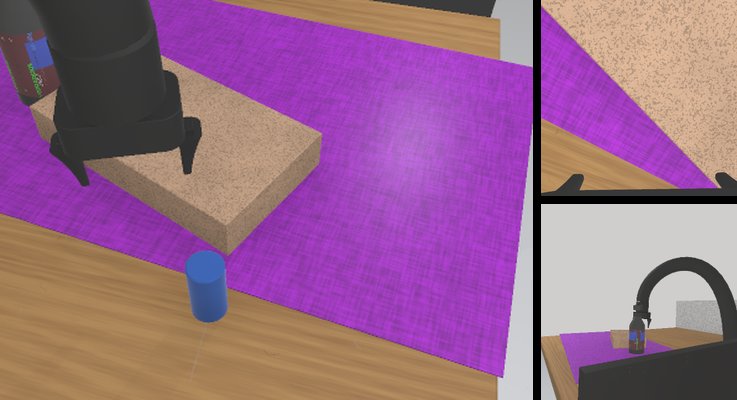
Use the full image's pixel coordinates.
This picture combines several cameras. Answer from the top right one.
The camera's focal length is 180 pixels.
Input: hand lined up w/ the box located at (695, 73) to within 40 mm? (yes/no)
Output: No
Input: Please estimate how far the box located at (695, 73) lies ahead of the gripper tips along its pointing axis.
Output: Roughly 2.4 cm
